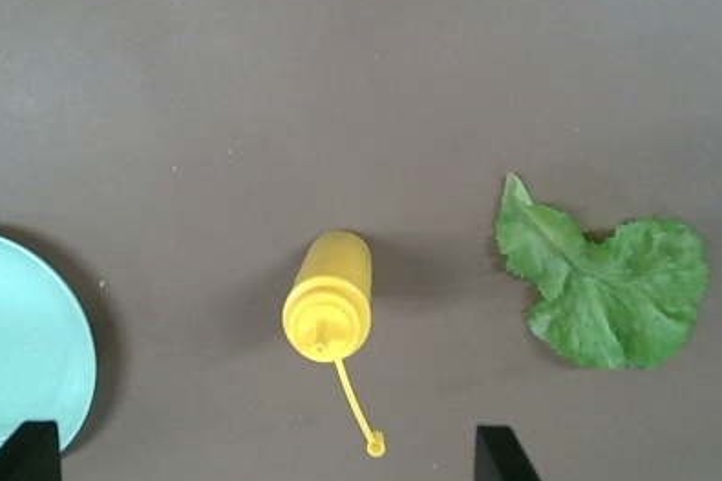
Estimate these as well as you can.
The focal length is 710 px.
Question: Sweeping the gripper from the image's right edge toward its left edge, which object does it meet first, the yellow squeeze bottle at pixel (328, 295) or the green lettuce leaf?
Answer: The green lettuce leaf.

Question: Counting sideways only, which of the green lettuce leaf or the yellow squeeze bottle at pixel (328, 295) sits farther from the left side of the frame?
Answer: The green lettuce leaf.

